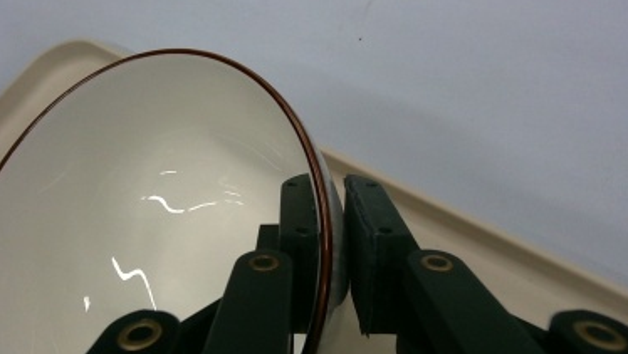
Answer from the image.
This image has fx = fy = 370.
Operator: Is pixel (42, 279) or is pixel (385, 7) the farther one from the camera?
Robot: pixel (385, 7)
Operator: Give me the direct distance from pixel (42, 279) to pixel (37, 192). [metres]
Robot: around 0.025 meters
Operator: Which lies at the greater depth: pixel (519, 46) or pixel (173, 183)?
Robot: pixel (519, 46)
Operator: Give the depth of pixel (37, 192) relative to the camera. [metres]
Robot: around 0.100 meters
